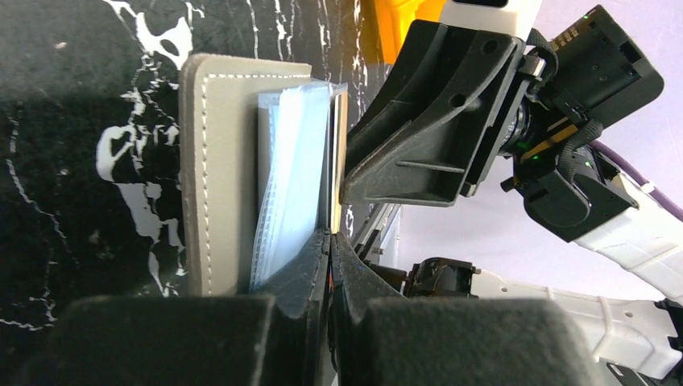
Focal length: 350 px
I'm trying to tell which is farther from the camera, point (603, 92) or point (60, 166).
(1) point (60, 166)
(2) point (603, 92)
2
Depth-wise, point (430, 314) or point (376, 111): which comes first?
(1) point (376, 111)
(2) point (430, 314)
2
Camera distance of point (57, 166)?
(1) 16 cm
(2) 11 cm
2
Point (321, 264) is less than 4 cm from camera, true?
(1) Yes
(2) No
2
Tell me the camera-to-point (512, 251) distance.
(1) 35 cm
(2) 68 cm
2
